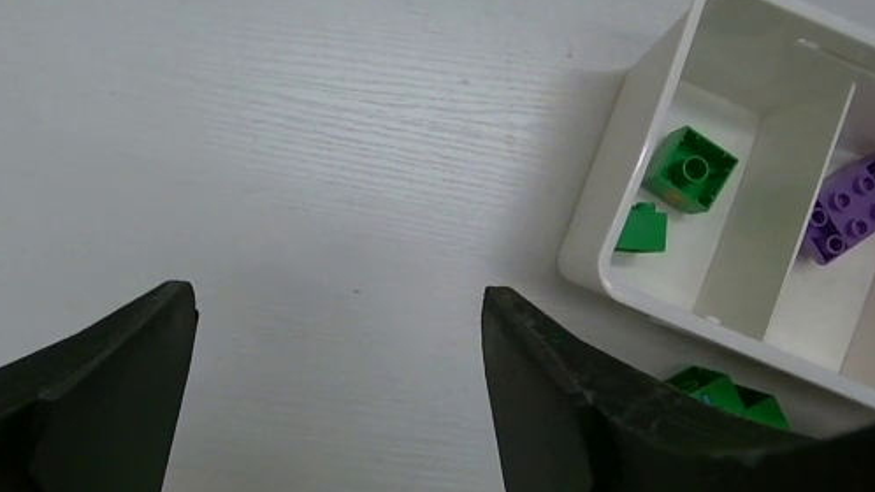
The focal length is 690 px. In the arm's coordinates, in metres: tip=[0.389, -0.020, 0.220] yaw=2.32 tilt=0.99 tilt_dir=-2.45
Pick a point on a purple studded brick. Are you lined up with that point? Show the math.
Purple studded brick: at (867, 194)
Where the gripper would land, going straight down: (316, 295)
Gap right in the image ≈ 0.279 m
Gap up in the image ≈ 0.053 m
Image right, in the arm's axes = (cos(yaw), sin(yaw)) = (cos(2.32), sin(2.32)) = (-0.681, 0.732)
Image up, in the arm's axes = (-sin(yaw), cos(yaw)) = (-0.732, -0.681)
Move = gap right × image right + gap up × image up = 0.279 × (-0.681, 0.732) + 0.053 × (-0.732, -0.681) = (-0.229, 0.168) m
New position = tip + move = (0.389, -0.020) + (-0.229, 0.168) = (0.160, 0.148) m
Length of the move = √((-0.229)² + 0.168²) = 0.284 m
Lined up (within 0.02 m)? 0.284 ≥ 0.02, so no
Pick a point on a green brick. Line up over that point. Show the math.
Green brick: at (691, 167)
Where the gripper would land, going straight down: (316, 295)
Gap right in the image ≈ 0.191 m
Gap up in the image ≈ 0.067 m
Image right, in the arm's axes = (cos(yaw), sin(yaw)) = (cos(2.32), sin(2.32)) = (-0.681, 0.732)
Image up, in the arm's axes = (-sin(yaw), cos(yaw)) = (-0.732, -0.681)
Move = gap right × image right + gap up × image up = 0.191 × (-0.681, 0.732) + 0.067 × (-0.732, -0.681) = (-0.179, 0.094) m
New position = tip + move = (0.389, -0.020) + (-0.179, 0.094) = (0.210, 0.074) m
Length of the move = √((-0.179)² + 0.094²) = 0.202 m
Already lined up (within 0.02 m)? 0.202 ≥ 0.02, so no
